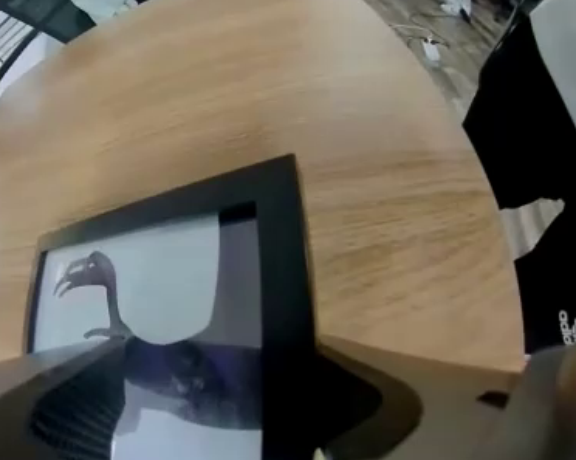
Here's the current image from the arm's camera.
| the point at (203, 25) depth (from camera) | 22.2 cm |
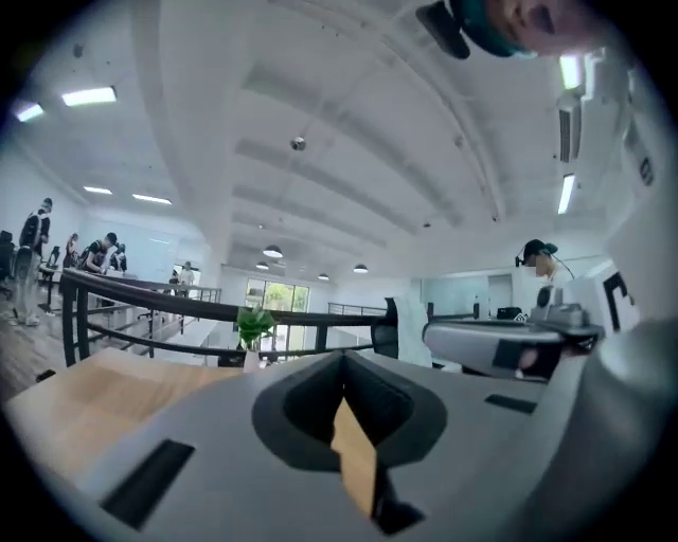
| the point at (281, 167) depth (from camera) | 289.9 cm |
